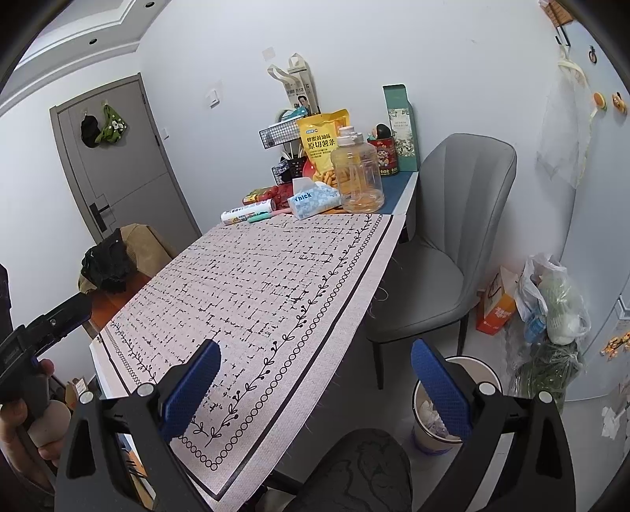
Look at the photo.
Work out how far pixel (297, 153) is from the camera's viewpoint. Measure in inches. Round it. 37 inches
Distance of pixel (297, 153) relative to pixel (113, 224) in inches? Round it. 60 inches
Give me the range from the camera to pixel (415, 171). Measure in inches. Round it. 33 inches
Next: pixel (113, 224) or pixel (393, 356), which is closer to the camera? pixel (393, 356)
